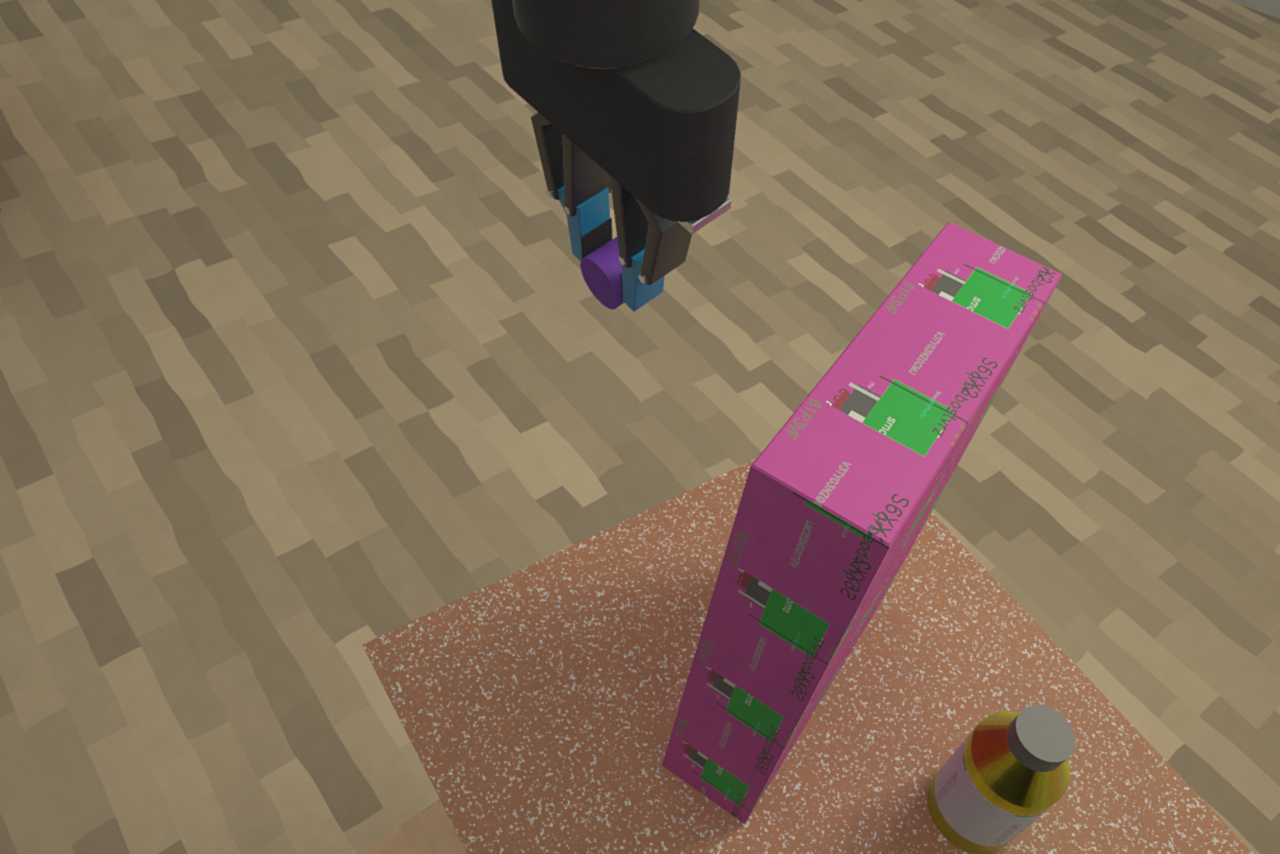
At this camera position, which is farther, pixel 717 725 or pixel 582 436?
pixel 582 436

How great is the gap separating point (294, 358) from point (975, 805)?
133.7cm

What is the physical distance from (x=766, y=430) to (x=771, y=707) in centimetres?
115.9

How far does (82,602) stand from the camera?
1311 mm

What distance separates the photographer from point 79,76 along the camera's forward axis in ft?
6.70

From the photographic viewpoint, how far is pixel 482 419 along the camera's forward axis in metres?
1.57

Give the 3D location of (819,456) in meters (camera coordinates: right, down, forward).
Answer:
(0.067, 0.011, 0.375)

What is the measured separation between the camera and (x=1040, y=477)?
5.273 ft

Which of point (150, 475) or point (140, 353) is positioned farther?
point (140, 353)

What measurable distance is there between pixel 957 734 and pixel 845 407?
322 mm

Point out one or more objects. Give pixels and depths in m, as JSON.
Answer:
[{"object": "box", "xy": [846, 507], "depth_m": 0.361}]

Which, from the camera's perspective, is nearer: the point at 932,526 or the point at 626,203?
the point at 626,203

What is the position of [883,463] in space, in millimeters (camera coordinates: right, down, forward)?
(90, 14, 375)

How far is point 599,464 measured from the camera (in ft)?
5.04

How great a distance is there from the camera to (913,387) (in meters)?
0.40

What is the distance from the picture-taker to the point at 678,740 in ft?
1.81

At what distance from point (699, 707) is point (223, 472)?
1.14 meters

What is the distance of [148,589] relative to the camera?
133.2cm
